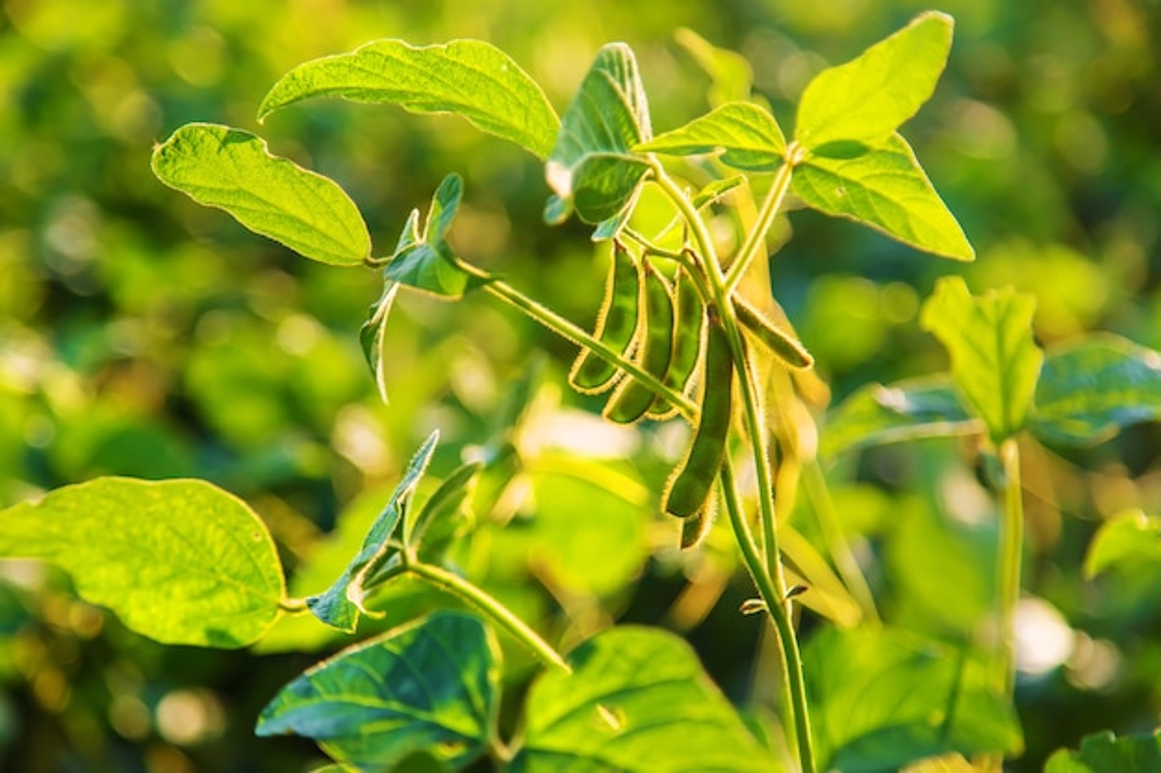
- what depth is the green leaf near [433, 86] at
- 55 cm
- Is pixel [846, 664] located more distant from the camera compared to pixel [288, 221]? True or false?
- True
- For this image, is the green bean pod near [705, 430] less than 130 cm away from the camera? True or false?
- True
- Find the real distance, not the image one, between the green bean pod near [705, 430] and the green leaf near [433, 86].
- 11 cm
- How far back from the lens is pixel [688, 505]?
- 56 cm
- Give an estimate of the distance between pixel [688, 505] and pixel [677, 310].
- 5 cm
